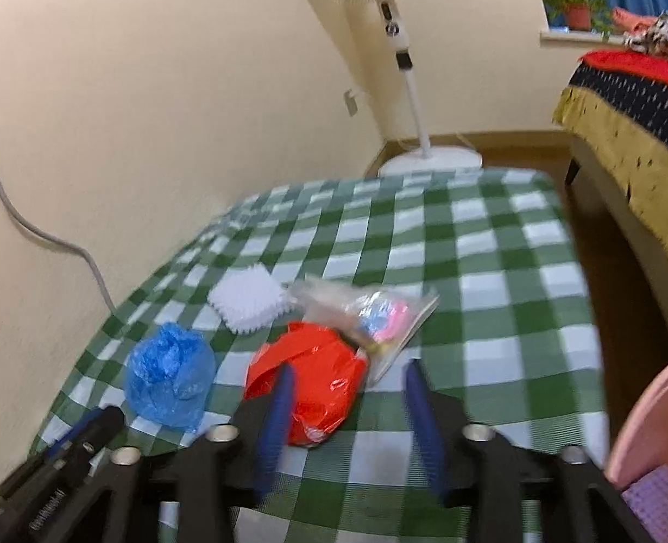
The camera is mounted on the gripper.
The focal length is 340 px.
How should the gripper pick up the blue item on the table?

Pinch it gently around its bunched-up middle, since the thin plastic could tear or slip.

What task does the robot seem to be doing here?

Picking up or clearing plastic bags from a table

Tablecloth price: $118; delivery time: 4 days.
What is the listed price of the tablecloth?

$118

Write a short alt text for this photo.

A robot gripper faces a checkered tablecloth with a few crumpled plastic bags and a white spiky-edged item on it.

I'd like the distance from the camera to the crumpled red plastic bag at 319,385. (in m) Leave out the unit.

0.173

